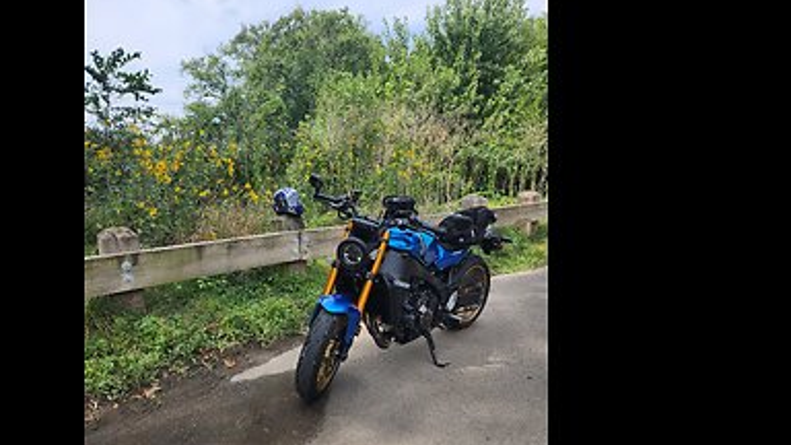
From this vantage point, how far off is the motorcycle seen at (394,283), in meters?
3.692 m

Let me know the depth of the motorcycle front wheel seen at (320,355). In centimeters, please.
335.7 cm

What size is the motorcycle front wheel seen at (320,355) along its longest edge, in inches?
21.3 in

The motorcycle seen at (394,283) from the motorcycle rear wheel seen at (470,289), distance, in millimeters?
1174 mm

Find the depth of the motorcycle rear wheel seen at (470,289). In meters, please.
4.601 m

